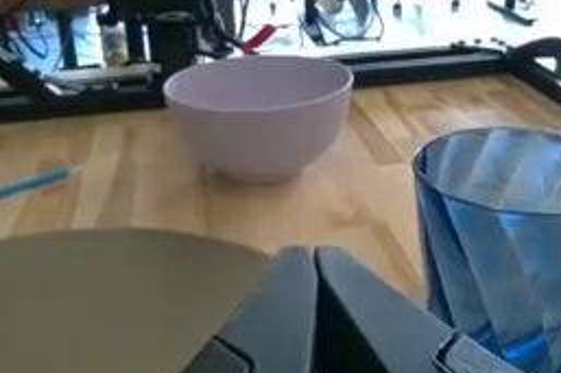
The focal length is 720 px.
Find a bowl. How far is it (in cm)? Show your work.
Pixel: (241, 138)
Edges: (177, 119), (343, 119)
Size in pixels = 343 - 177 = 166 px
Physical size ≈ 12.3 cm
Distance = focal length · physical size / size in pixels = 720 · 12.3 / 166 = 53.3 cm
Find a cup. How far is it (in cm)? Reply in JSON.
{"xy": [527, 190], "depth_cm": 31.4}
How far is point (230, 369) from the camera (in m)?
0.068
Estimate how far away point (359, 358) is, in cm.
8.0
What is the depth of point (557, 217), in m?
0.251
